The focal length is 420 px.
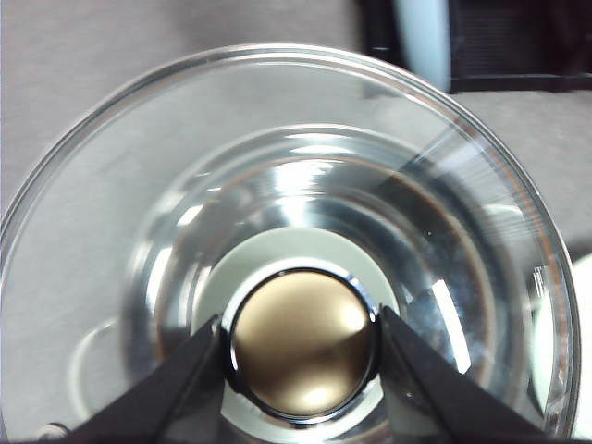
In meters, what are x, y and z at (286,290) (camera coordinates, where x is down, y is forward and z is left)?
(0.019, 0.112, 0.006)

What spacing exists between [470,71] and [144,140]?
34.2 centimetres

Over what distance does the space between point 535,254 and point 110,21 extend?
1.511 ft

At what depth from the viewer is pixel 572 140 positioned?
1.372 ft

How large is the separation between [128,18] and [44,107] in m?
0.125

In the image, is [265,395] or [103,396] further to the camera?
[103,396]

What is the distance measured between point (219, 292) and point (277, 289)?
38 millimetres

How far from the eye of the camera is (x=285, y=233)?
13.9 cm

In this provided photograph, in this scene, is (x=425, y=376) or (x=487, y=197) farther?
(x=487, y=197)

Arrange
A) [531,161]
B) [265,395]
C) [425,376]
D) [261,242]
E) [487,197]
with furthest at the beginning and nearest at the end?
[531,161] > [487,197] > [261,242] > [265,395] > [425,376]

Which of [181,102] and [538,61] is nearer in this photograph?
[181,102]

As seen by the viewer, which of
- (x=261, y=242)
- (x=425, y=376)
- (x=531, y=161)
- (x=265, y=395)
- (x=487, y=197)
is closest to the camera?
(x=425, y=376)

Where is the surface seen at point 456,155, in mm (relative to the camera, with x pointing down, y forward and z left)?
(-28, 178, -63)

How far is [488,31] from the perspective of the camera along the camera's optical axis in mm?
437

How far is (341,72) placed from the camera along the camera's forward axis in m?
0.179

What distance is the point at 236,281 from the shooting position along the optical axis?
139 mm

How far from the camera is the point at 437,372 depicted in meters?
0.085

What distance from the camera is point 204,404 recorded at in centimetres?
9.5

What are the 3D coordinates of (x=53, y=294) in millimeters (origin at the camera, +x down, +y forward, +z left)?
(65, 375, 226)

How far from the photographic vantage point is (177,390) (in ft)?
0.264

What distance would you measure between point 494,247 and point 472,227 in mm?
12

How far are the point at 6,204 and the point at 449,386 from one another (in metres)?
0.451

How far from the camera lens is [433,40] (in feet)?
0.978
